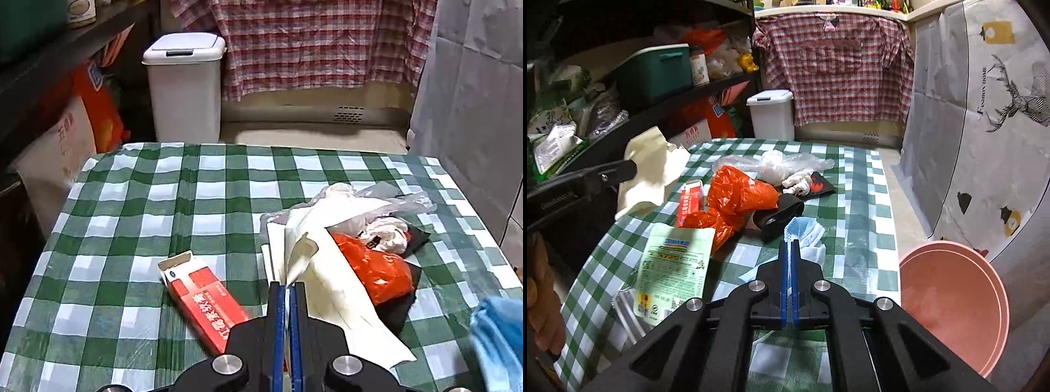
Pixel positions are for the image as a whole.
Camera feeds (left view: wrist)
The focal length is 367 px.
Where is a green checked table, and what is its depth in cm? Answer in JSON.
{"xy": [145, 205], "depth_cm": 37.4}
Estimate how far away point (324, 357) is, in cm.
8.4
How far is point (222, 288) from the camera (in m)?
0.27
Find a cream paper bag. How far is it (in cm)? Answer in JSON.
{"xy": [339, 289], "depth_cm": 14.4}
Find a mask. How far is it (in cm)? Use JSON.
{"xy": [505, 349], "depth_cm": 19.1}
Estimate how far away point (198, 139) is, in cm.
94.3
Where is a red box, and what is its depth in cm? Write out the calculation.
Pixel: (205, 301)
Edge pixels: (182, 314), (223, 283)
Apparent span = √((223 − 182)² + (314 − 283)²) = 51 px
True span ≈ 3.8 cm
Depth = focal length × true span / apparent span = 367 × 3.8 / 51 = 27.3 cm
